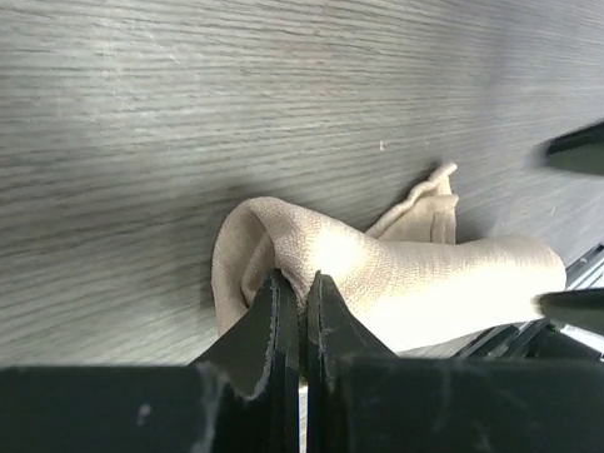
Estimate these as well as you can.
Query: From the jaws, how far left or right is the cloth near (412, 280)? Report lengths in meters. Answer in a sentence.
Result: For the fingers to line up with the cloth near (412, 280), the hand should shift 0.043 meters right.
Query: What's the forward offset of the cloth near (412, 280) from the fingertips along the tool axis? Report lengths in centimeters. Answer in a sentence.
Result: Along the gripper's pointing direction, the cloth near (412, 280) lies ahead of the fingertips by 2.3 centimeters.
